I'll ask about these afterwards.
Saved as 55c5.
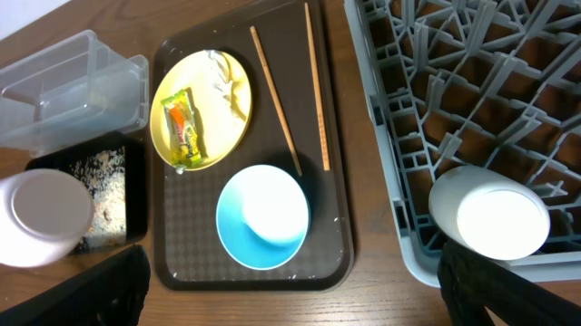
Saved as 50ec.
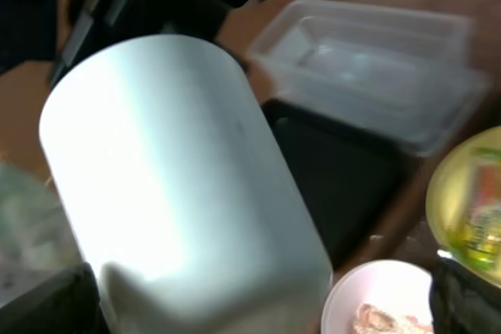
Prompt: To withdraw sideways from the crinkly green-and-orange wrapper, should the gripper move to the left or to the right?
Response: Left.

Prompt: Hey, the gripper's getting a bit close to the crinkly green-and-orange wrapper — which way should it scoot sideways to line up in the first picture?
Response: Left.

